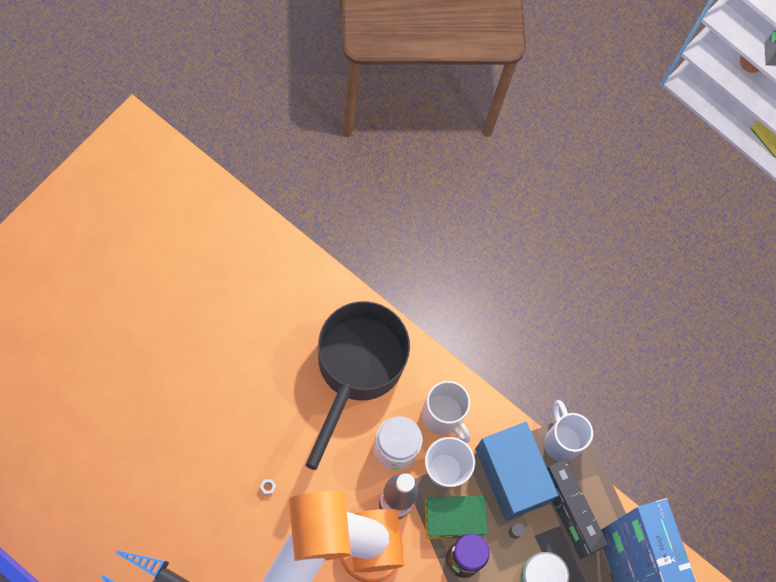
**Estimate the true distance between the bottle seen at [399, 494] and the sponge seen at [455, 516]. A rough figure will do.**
~0.2 meters

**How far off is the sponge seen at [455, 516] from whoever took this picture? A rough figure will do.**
The camera is 2.5 meters from the sponge seen at [455, 516].

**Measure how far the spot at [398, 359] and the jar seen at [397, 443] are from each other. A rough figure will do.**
0.2 meters or so.

